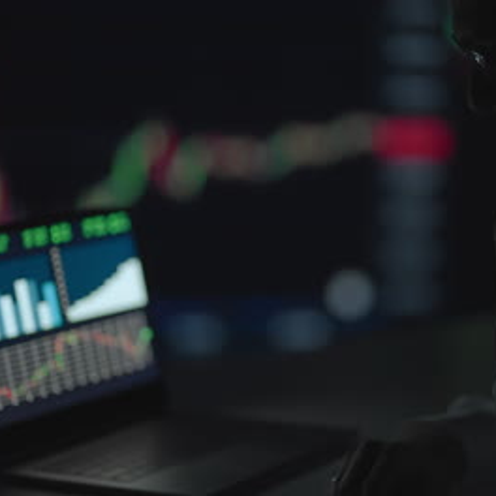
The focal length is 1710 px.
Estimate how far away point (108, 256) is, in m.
1.797
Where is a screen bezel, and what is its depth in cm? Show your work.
Pixel: (76, 414)
Edge pixels: (46, 215), (62, 444)
Size in the image = √((62 - 46)² + (444 - 215)²) = 230 px
Physical size ≈ 22.7 cm
Depth = focal length × physical size / size in the image = 1710 × 22.7 / 230 = 168.8 cm
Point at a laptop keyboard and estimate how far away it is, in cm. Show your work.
Pixel: (121, 457)
Edge pixels: (36, 468), (203, 448)
Size in the image = √((203 - 36)² + (468 - 448)²) = 168 px
Physical size ≈ 15.9 cm
Depth = focal length × physical size / size in the image = 1710 × 15.9 / 168 = 161.8 cm
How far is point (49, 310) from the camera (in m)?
1.717
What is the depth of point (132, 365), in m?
1.789
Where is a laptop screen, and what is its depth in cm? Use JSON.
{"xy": [53, 314], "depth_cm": 171.9}
